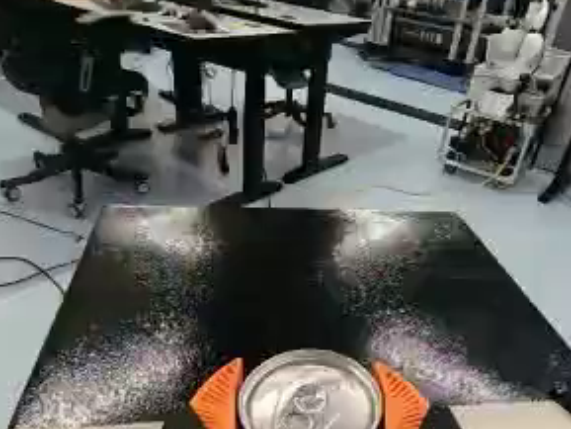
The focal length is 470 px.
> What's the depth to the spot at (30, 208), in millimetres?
I'd say 2272 millimetres.
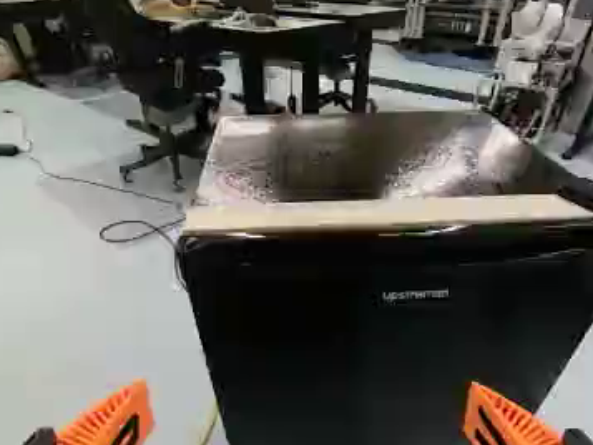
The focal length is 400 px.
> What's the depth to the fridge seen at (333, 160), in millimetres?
I'd say 560 millimetres.
